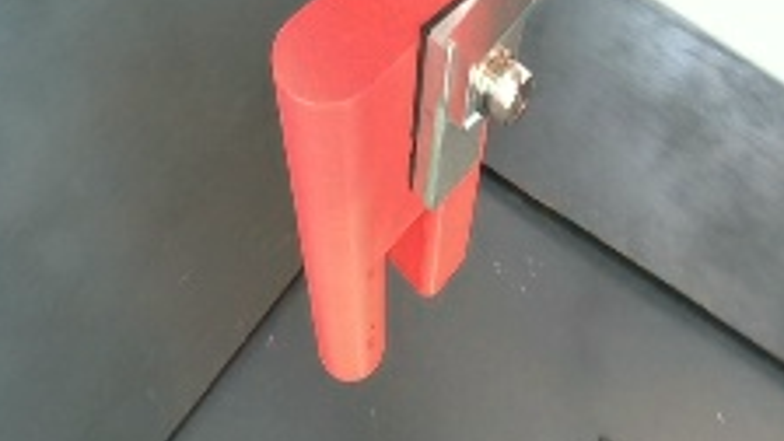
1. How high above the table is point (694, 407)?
0.0 in
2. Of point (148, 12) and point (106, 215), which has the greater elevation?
point (148, 12)
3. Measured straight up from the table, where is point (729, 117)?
3.1 in
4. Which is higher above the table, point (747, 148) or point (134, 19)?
point (134, 19)
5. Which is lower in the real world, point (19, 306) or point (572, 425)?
point (572, 425)
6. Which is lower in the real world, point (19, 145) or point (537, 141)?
point (537, 141)
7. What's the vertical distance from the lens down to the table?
12.7 in
